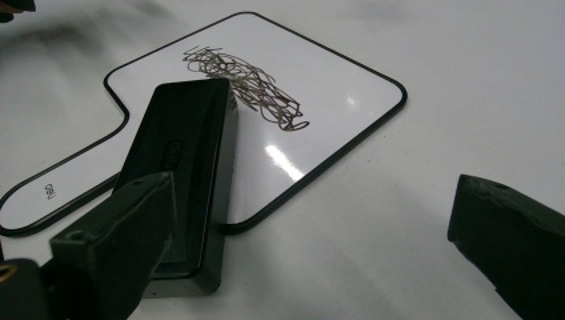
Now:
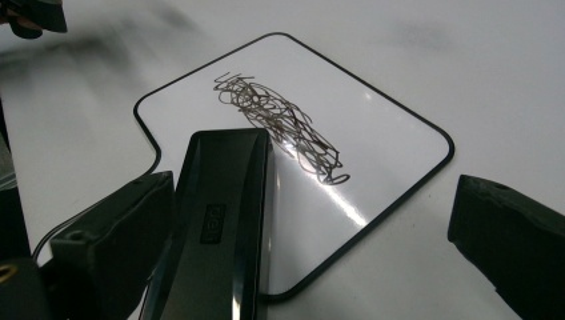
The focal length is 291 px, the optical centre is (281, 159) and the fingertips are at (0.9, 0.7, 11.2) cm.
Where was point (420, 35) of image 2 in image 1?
[380, 9]
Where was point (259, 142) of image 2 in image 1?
[219, 89]
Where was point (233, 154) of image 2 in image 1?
[194, 99]
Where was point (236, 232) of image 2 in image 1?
[194, 160]
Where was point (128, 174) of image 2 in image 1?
[97, 135]
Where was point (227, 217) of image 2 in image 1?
[186, 149]
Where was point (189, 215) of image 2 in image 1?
[150, 149]
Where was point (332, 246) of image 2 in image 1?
[290, 180]
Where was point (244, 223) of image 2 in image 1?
[201, 152]
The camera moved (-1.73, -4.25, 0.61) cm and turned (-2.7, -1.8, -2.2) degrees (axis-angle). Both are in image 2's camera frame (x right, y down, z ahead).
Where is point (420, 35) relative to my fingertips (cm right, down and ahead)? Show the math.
Same point in image 1: (380, 9)
Lens distortion: small
Without the rotation = (380, 9) rotated by (2.7, 1.8, 2.2) degrees = (399, -6)
Parallax in y = -6 − 35 = -41 px
Pixels from centre = -6 − 159 = -165 px
Depth = (focal length × move down − pixels from centre × move ahead) / parallax = (291 × (-4.25) − (-165) × 0.61) / (-41) = (-1236.75 − (-100.65)) / (-41) = -1136.1 / (-41) = 27.7 cm
Right of the camera ≈ 13.4 cm
Down from the camera ≈ -12.0 cm
From the fingertips = (right, down, depth) − fingertips = (13.4, -12.0, 27.7) − (0.9, 0.7, 11.2) = (12.5, -12.7, 16.5) cm
Between the fingers? no
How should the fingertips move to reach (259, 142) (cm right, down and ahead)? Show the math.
Same point in image 1: (219, 89)
Lens distortion: small
Without the rotation = (219, 89) rotated by (2.7, 1.8, 2.2) degrees = (231, 73)
Parallax in y = 73 − 142 = -69 px
Pixels from centre = 73 − 159 = -86 px
Depth = (focal length × move down − pixels from centre × move ahead) / parallax = (291 × (-4.25) − (-86) × 0.61) / (-69) = (-1236.75 − (-52.46)) / (-69) = -1184.29 / (-69) = 17.2 cm
Right of the camera = (x − centre x) × depth / focal length = (259 − 281) × 17.2 / 291 = -1.3 cm
Down from the camera = (y − centre y) × depth / focal length = (142 − 159) × 17.2 / 291 = -1.0 cm
From the fingertips = (right, down, depth) − fingertips = (-1.3, -1.0, 17.2) − (0.9, 0.7, 11.2) = (-2.2, -1.7, 6.0) cm
Between the fingers? no
